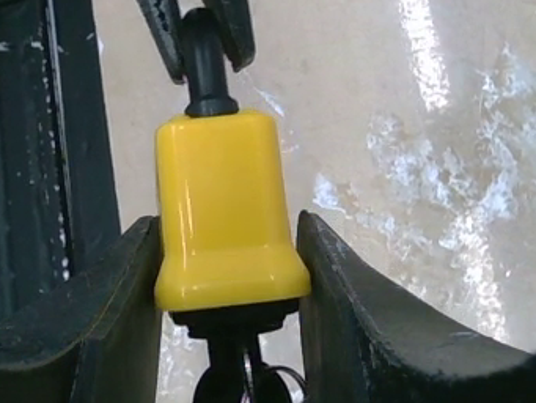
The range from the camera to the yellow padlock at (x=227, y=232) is 4 in.
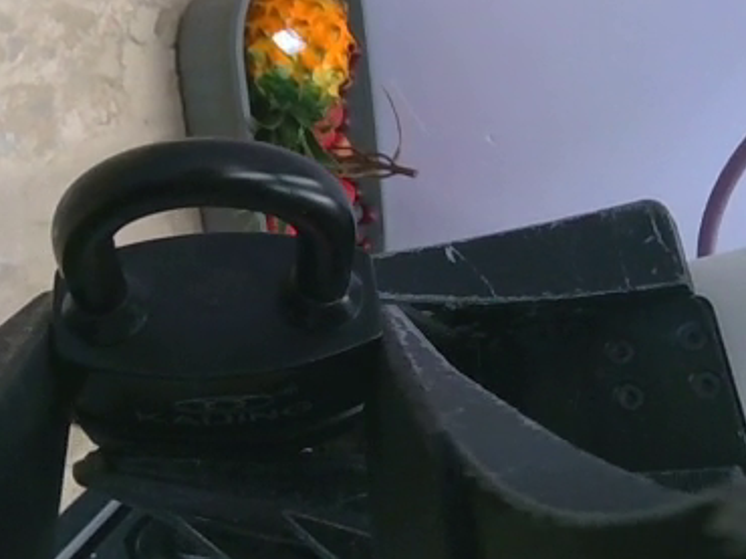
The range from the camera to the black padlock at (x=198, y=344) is 5 in.
